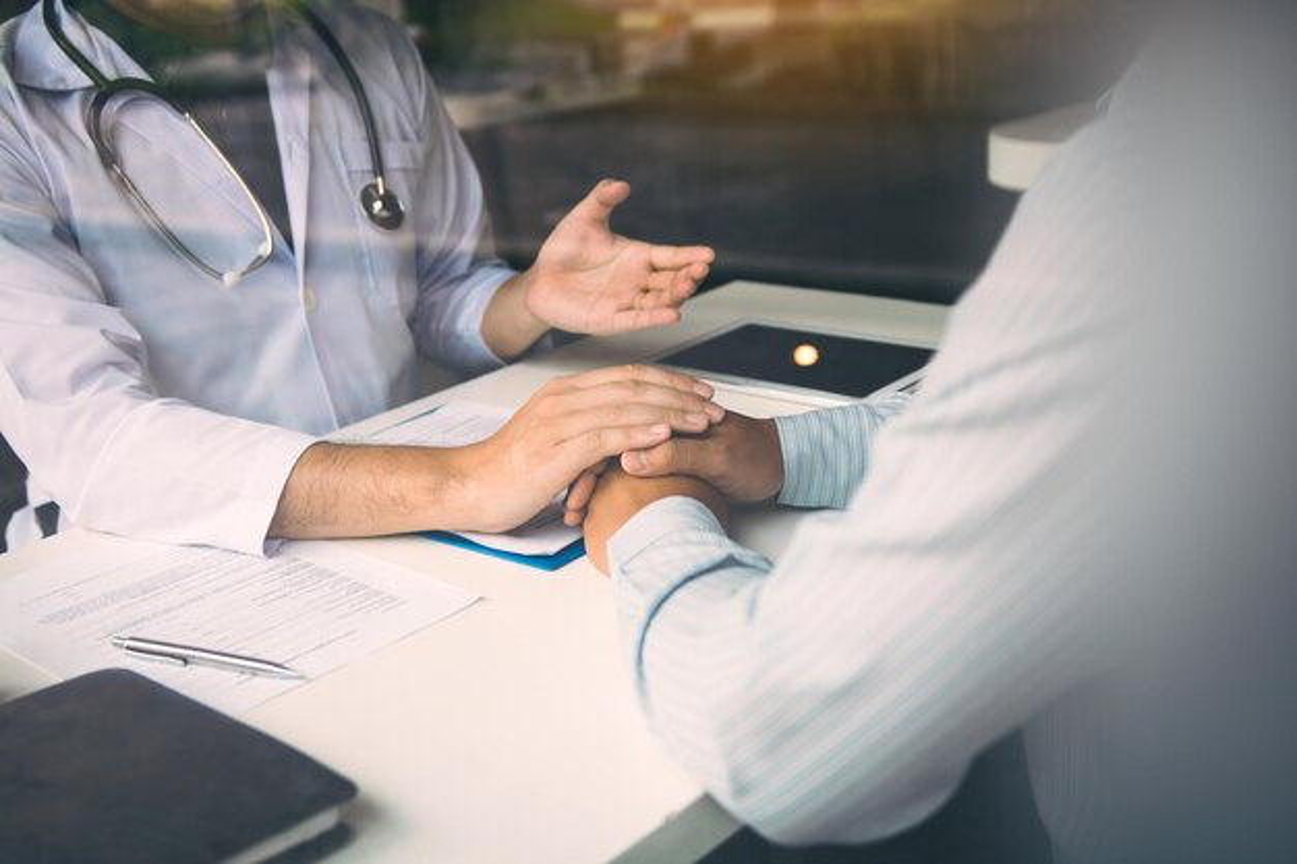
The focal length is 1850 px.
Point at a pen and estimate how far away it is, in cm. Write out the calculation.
Location: (202, 657)
Opposite edges: (112, 643), (305, 676)
Size in the image = √((305 − 112)² + (676 − 643)²) = 196 px
True size ≈ 11.8 cm
Depth = focal length × true size / size in the image = 1850 × 11.8 / 196 = 111.4 cm
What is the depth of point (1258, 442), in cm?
91.6
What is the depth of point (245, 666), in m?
1.108
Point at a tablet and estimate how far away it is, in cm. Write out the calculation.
Location: (802, 359)
Opposite edges: (661, 357), (923, 367)
Size in the image = √((923 − 661)² + (367 − 357)²) = 262 px
True size ≈ 22.7 cm
Depth = focal length × true size / size in the image = 1850 × 22.7 / 262 = 160.3 cm
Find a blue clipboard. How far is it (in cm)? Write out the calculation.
Location: (514, 558)
Opposite edges: (423, 535), (583, 556)
Size in the image = √((583 − 423)² + (556 − 535)²) = 161 px
True size ≈ 10.7 cm
Depth = focal length × true size / size in the image = 1850 × 10.7 / 161 = 123.0 cm
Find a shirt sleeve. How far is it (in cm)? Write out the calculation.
Location: (914, 556)
Opposite edges: (722, 798), (1138, 233)
Size in the image = √((1138 − 722)² + (798 − 233)²) = 702 px
True size ≈ 34.2 cm
Depth = focal length × true size / size in the image = 1850 × 34.2 / 702 = 90.1 cm
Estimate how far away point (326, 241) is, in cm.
172.9
